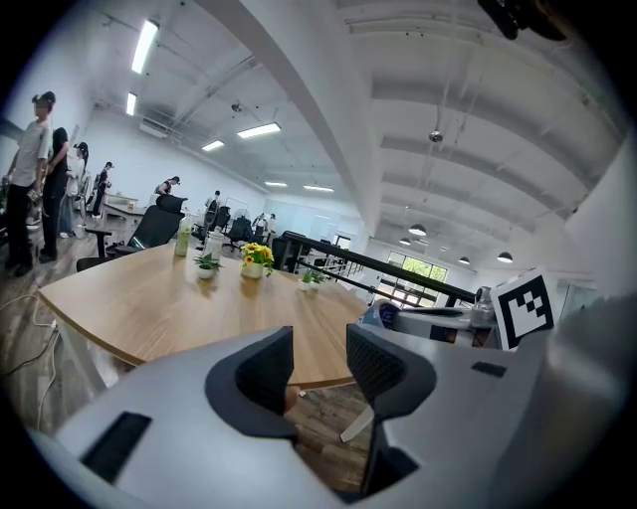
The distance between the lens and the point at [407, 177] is 11.9 ft.
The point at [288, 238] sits 4.9 ft from the camera.
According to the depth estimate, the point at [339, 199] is 17.8 ft from the camera.
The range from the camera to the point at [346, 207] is 17.3 ft.
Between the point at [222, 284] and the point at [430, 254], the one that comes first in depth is the point at [222, 284].
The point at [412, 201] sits 14.2 ft from the camera.
